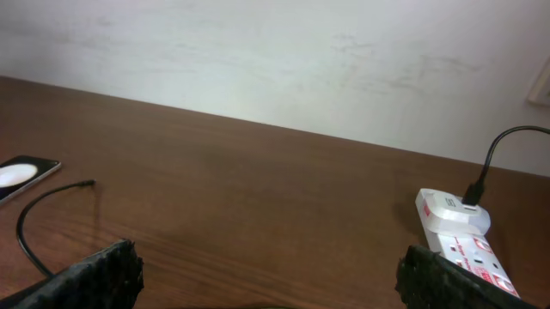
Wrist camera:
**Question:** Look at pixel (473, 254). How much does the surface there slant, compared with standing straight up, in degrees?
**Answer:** ~87 degrees

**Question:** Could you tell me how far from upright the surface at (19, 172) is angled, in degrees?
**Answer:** ~89 degrees

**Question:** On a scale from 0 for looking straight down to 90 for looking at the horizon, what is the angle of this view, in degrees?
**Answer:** ~61 degrees

